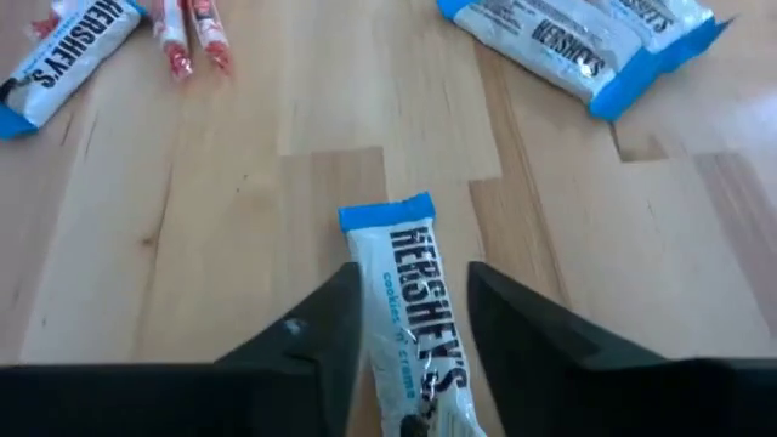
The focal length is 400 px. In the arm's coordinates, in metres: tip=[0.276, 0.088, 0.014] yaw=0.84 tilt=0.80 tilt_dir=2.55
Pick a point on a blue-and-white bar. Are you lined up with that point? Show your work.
Blue-and-white bar: pixel (413, 317)
Going straight down, the gripper lands at: (427, 297)
Error right in the image ≈ -0.005 m
Error up in the image ≈ -0.005 m
Image right, in the arm's axes = (cos(yaw), sin(yaw)) = (cos(0.84), sin(0.84)) = (0.667, 0.745)
Image up, in the arm's axes = (-sin(yaw), cos(yaw)) = (-0.745, 0.667)
Move = error right × image right + error up × image up = -0.005 × (0.667, 0.745) + (-0.005) × (-0.745, 0.667) = (0.000, -0.007) m
Target = tip + move = (0.276, 0.088) + (0.000, -0.007) = (0.276, 0.081) m
Distance to move = √(0.000² + (-0.007)²) = 0.007 m
Lined up (within 0.02 m)? 0.007 < 0.02, so yes
